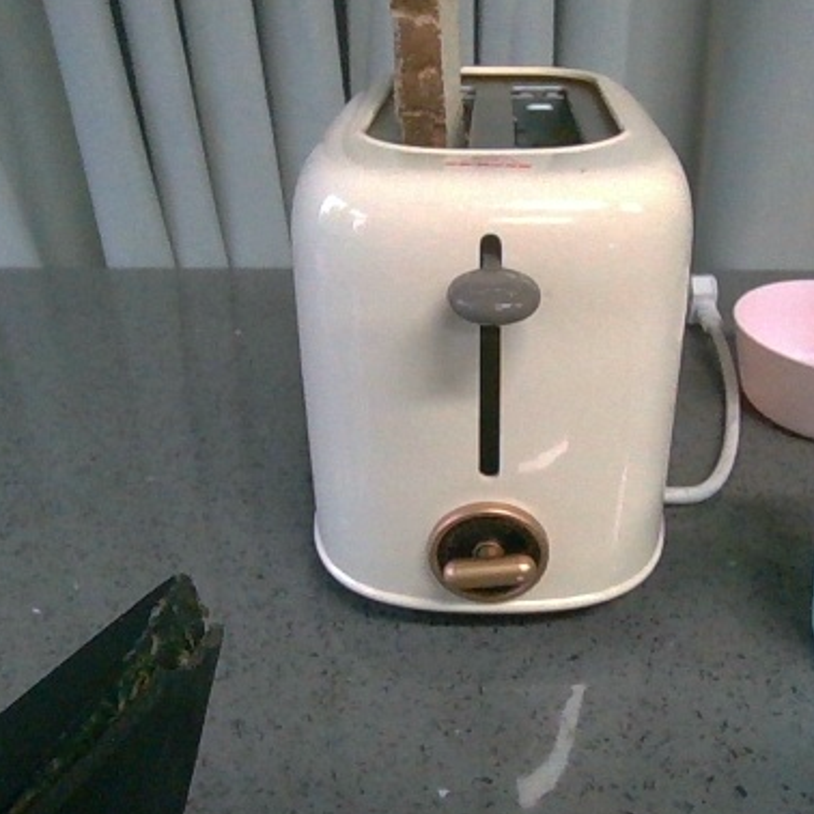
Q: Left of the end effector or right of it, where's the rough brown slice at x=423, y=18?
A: left
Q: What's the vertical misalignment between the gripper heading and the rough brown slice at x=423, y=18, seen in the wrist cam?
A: up by 0.039 m
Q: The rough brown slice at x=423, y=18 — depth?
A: 0.285 m
